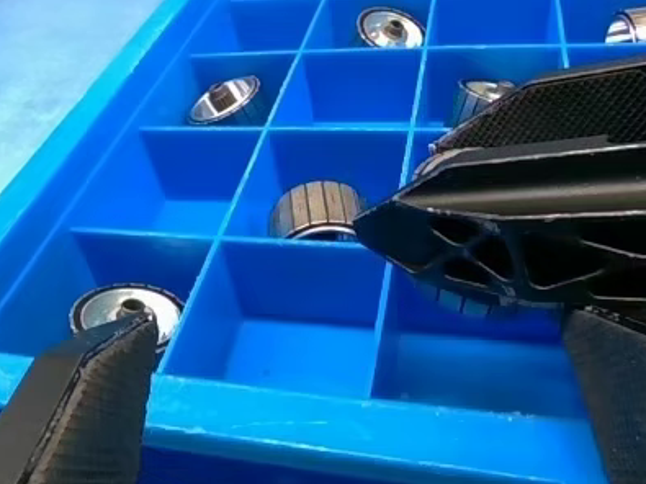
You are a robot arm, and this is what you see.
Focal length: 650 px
The point at [92, 300] is how far from the camera (cm)?
approximately 18.4 centimeters

The point at [120, 396] is how far from the camera (cm)?
approximately 8.6 centimeters

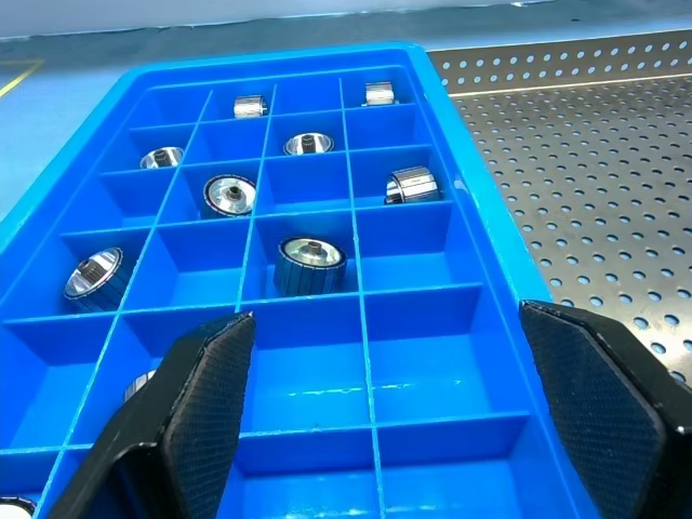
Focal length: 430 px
The point at [146, 266] is how far from the camera (cm)?
approximately 21.3 centimeters

The point at [436, 245] is how far from the camera (cm)?
approximately 24.8 centimeters

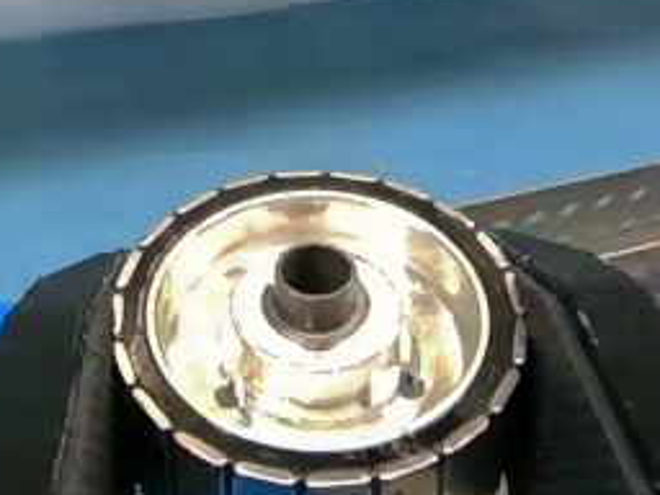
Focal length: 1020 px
The point at [277, 140] is how far from the camera (cm)?
approximately 50.0 centimeters

The point at [542, 470] is how far from the camera (cm)?
approximately 8.1 centimeters

